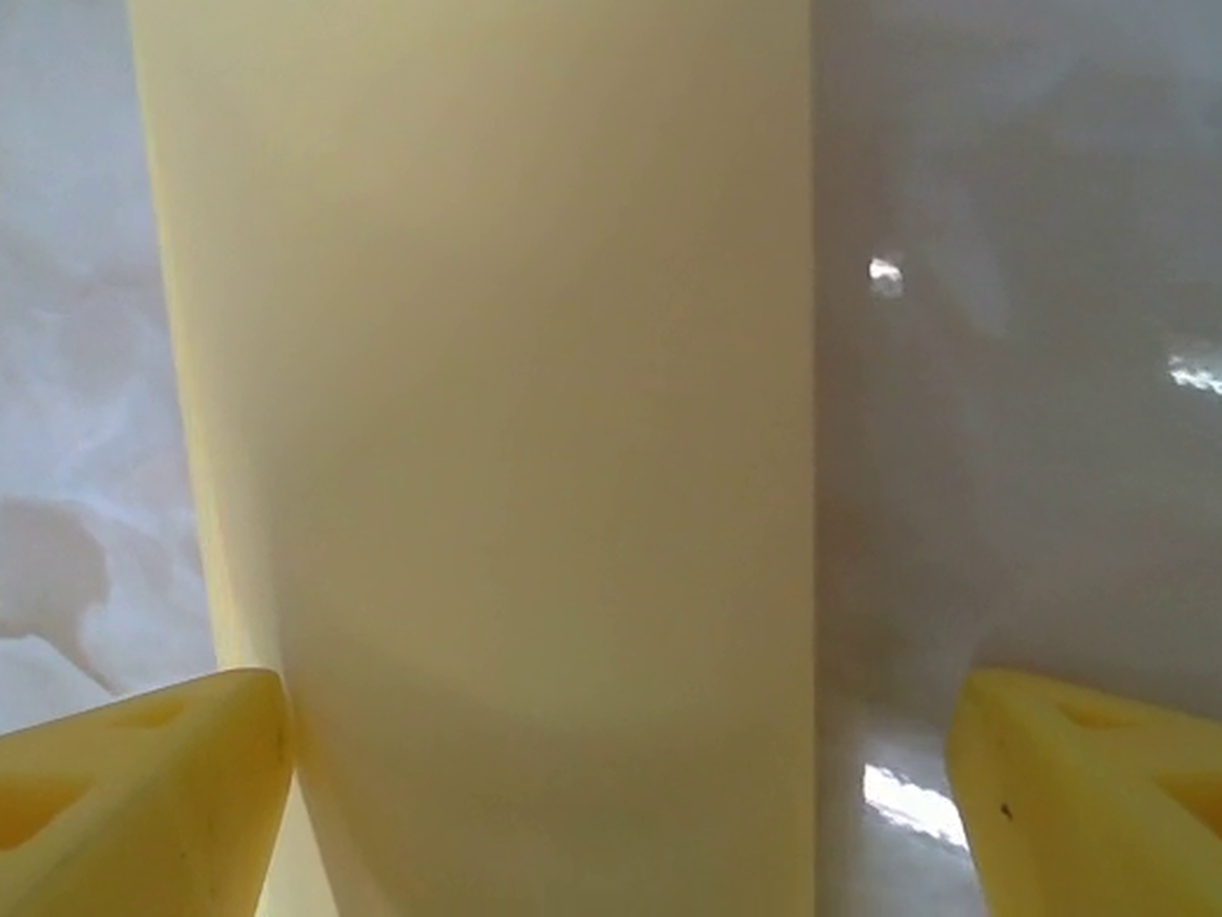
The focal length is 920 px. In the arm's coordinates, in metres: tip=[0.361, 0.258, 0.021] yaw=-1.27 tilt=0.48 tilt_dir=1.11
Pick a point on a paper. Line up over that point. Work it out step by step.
Paper: at (502, 334)
Where the gripper would land: (655, 672)
Error right in the picture ≈ -0.017 m
Error up in the picture ≈ 0.038 m
Picture right, in the arm's axes = (cos(yaw), sin(yaw)) = (cos(-1.27), sin(-1.27)) = (0.296, -0.955)
Picture up, in the arm's axes = (-sin(yaw), cos(yaw)) = (0.955, 0.296)
Move = error right × picture right + error up × picture up = -0.017 × (0.296, -0.955) + 0.038 × (0.955, 0.296) = (0.031, 0.027) m
New position = tip + move = (0.361, 0.258) + (0.031, 0.027) = (0.392, 0.285) m
Length of the move = √(0.031² + 0.027²) = 0.041 m
Lined up already (within 0.02 m)? 0.041 ≥ 0.02, so no
